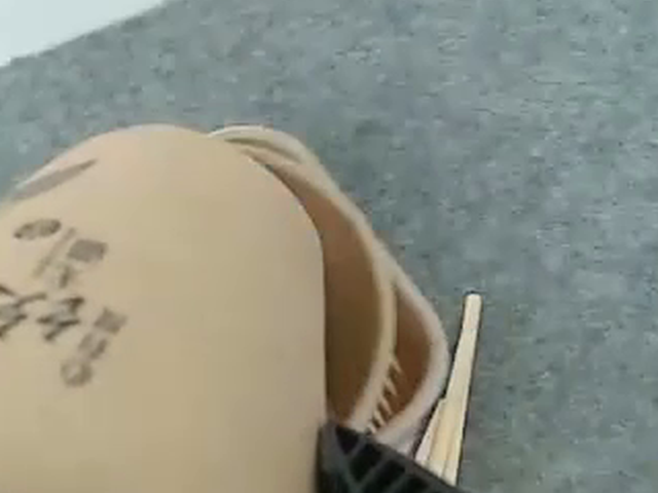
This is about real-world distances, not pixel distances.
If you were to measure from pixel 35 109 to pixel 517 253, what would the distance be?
223mm

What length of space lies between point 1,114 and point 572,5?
0.27 metres

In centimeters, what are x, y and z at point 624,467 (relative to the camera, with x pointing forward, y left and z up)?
(32.9, -10.8, -8.1)

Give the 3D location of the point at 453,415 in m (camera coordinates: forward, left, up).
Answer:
(0.342, -0.047, -0.064)

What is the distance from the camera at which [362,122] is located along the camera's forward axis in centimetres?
41.9

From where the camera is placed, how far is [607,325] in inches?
14.14

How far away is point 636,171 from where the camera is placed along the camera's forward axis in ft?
1.30

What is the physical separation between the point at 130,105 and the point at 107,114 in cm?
1.0

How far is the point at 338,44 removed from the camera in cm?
44.2

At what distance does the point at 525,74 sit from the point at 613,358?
0.14 m

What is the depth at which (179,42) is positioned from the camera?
17.63 inches

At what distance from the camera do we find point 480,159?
0.40 m

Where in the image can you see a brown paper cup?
[54,370]

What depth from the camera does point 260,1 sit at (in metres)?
0.46

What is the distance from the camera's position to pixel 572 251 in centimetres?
37.7
